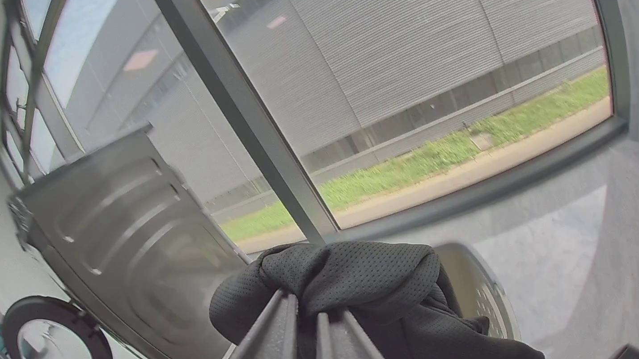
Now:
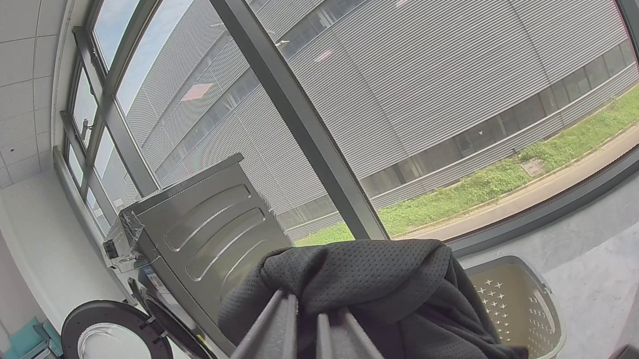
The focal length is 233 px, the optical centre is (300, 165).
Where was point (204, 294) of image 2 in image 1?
[104, 286]
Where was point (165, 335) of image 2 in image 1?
[99, 328]
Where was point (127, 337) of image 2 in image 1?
[61, 333]
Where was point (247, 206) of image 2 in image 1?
[155, 185]
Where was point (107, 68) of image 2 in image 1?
[36, 39]
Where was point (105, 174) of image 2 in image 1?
[41, 157]
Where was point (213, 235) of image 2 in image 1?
[113, 219]
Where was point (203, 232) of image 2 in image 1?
[101, 216]
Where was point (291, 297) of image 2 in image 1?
on the gripper
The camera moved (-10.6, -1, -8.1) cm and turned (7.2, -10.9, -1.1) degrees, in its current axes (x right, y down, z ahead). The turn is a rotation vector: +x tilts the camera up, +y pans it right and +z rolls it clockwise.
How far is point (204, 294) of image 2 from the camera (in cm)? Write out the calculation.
Same point in image 1: (104, 286)
Lens distortion: too large to triangulate
Depth ≈ 45.4 cm
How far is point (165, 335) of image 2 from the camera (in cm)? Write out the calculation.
Same point in image 1: (99, 328)
Lens distortion: too large to triangulate
Depth ≈ 67.9 cm
